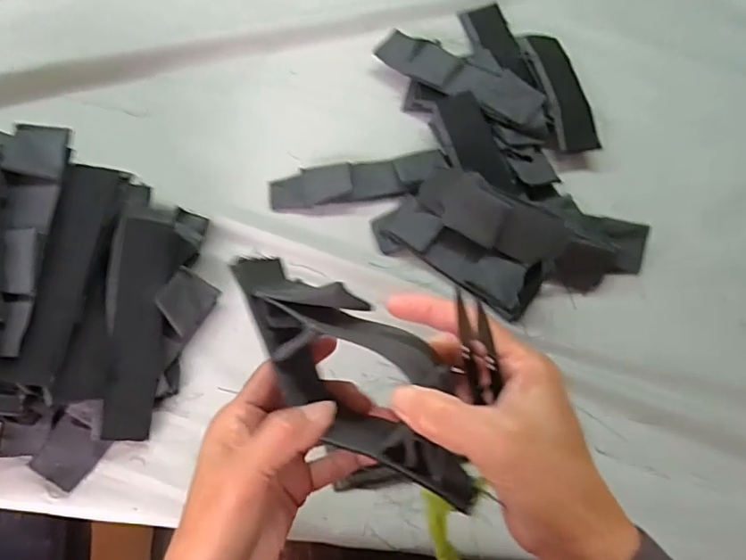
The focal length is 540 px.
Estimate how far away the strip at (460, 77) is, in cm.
58.1
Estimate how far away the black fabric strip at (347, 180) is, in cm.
55.4
